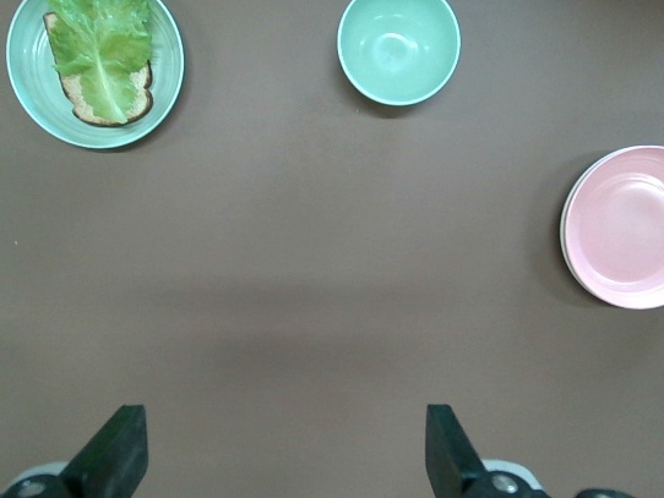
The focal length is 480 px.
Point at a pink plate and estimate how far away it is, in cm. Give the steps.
Position in the image: (633, 218)
Endpoints: (633, 147), (633, 307)
Size in the image = 307 − 147 = 160 px
Real size ≈ 19.5 cm
Distance = focal length × real size / size in the image = 480 × 19.5 / 160 = 58.5 cm
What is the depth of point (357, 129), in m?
0.574
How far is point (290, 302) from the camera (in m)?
0.593
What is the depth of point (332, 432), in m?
0.613
